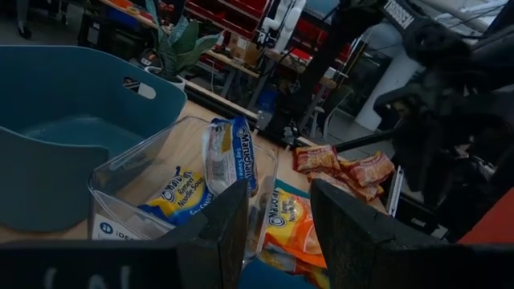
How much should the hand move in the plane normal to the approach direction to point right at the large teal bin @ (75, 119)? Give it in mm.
313 millimeters to the left, 46 millimeters down
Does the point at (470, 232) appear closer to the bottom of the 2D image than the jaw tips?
yes
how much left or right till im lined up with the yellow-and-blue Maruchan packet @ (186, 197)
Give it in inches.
4.0 inches to the left
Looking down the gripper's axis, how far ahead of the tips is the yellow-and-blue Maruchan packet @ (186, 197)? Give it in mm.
187 millimeters
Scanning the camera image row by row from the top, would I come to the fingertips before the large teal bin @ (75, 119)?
no
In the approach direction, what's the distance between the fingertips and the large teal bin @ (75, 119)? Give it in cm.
31.7 centimeters
